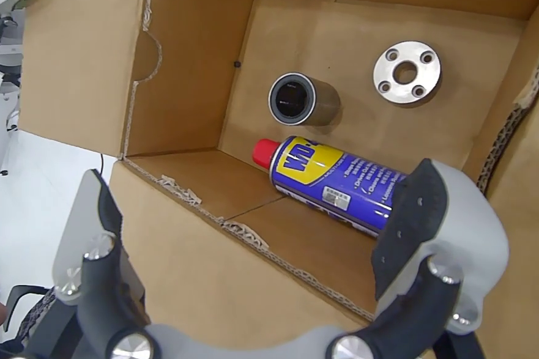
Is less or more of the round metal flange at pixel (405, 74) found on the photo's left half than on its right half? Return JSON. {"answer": "less"}
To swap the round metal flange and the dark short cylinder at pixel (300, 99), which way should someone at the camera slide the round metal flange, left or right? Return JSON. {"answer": "left"}
